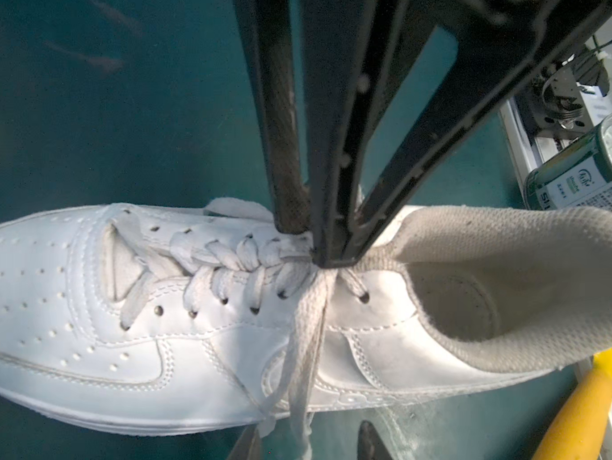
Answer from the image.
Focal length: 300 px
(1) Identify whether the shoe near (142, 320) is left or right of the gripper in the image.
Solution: left
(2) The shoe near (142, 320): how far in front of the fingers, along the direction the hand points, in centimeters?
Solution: 3.1
